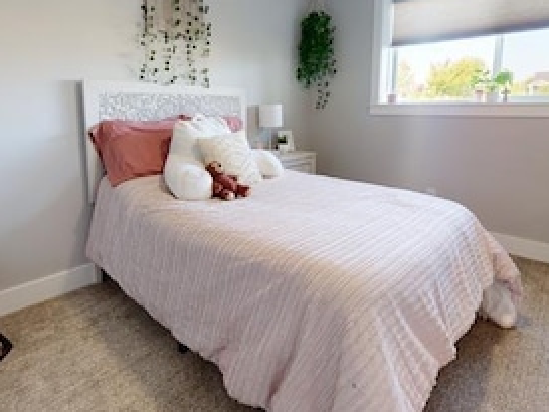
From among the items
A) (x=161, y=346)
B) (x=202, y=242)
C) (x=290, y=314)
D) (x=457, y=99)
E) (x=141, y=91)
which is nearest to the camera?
(x=290, y=314)

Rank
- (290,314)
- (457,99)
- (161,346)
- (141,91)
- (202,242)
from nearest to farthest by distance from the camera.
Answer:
1. (290,314)
2. (202,242)
3. (161,346)
4. (141,91)
5. (457,99)

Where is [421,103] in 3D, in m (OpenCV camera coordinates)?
(1.20, -0.90, 3.14)

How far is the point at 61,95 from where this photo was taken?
204cm

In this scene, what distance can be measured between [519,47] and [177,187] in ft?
8.63

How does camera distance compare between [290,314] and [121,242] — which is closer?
[290,314]

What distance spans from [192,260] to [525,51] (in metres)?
2.77

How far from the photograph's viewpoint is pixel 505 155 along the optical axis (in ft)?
9.33

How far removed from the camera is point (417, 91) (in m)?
3.29

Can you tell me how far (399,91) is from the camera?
3389 millimetres

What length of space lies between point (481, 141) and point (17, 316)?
10.6ft

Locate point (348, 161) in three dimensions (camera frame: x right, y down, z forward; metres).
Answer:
(0.69, -0.48, 3.69)

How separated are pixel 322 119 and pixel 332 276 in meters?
2.85

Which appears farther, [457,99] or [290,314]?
[457,99]

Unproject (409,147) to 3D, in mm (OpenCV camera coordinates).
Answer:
(1125, -546, 3271)

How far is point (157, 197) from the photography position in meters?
1.88

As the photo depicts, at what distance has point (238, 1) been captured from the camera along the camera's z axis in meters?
2.85

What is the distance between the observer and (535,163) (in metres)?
2.75

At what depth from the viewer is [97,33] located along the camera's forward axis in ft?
6.88

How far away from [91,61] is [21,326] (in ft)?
4.92

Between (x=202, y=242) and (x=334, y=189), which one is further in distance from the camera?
(x=334, y=189)

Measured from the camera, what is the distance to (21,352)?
1.81 m

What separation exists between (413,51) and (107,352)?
3156 millimetres
